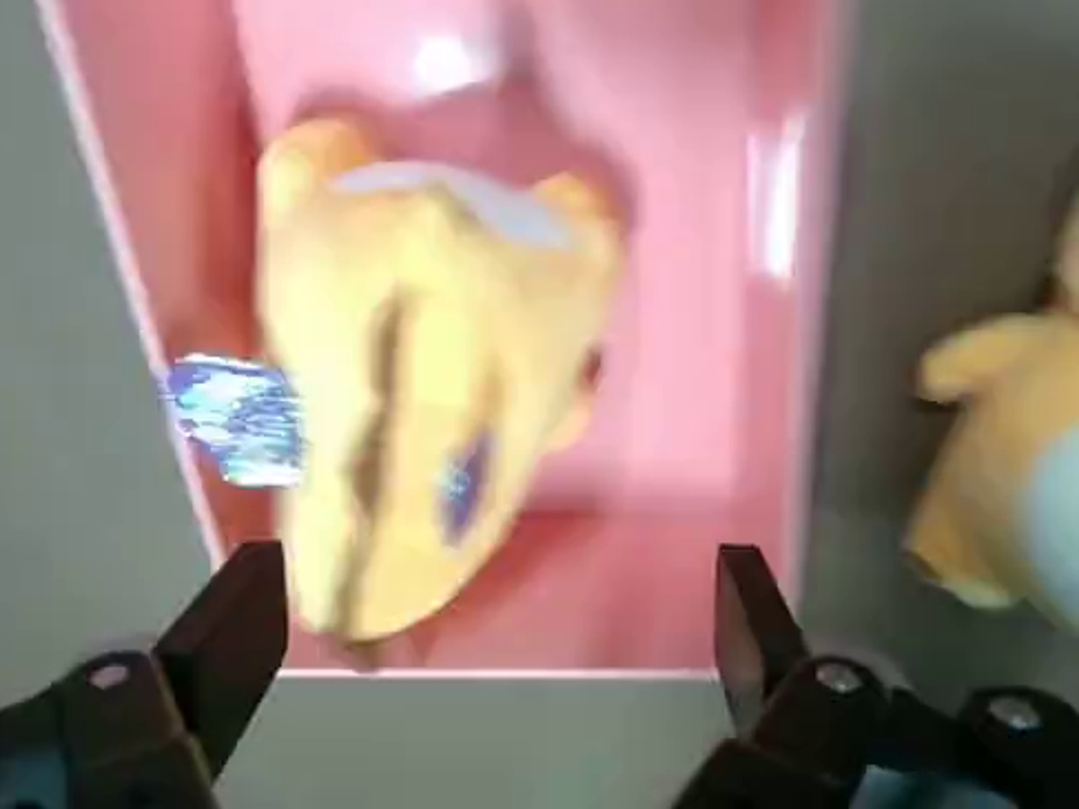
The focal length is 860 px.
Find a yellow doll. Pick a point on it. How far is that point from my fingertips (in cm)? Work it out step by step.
Where the fingertips would meet: at (505, 568), depth ≈ 15.6 cm
Yellow doll: at (437, 298), depth ≈ 28.3 cm
Ahead = object depth - fingertip depth = 28.3 - 15.6 = 12.7 cm
Right of the fingertips ≈ -2.9 cm
Down from the fingertips ≈ -4.8 cm
Straight-line distance = √(ahead² + right² + down²) = √(12.7² + (-2.9)² + (-4.8)²) = 13.9 cm
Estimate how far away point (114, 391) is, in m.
0.445
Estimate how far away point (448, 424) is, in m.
0.292
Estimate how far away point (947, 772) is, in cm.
9.2
